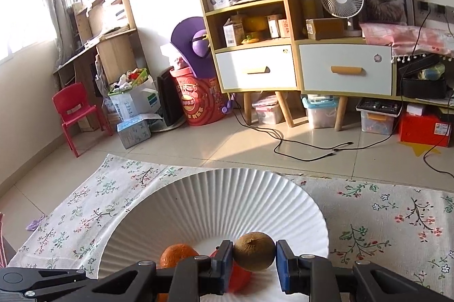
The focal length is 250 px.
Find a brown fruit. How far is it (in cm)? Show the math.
Position in the image: (254, 251)
Endpoints: (254, 232), (254, 271)
Apparent span = 271 - 232 = 39 px
Real span: about 2.3 cm
Distance from the camera = focal length * real span / apparent span = 250 * 2.3 / 39 = 14.7 cm
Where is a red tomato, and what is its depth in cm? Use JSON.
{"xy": [239, 279], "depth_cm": 18.6}
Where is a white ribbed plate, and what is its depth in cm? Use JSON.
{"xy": [209, 207], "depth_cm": 26.6}
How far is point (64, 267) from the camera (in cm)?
25.5
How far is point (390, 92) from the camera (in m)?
0.80
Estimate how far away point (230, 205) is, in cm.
26.1
